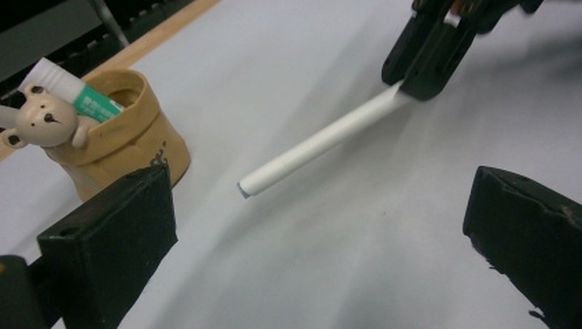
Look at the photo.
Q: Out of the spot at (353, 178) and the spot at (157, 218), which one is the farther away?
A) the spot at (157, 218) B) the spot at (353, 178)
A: B
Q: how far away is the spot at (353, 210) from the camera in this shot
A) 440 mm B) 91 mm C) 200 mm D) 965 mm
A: C
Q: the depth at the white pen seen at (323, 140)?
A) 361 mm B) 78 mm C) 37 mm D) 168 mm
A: D
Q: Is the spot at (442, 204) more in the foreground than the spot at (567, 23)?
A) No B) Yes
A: B
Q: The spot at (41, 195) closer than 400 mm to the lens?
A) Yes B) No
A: A
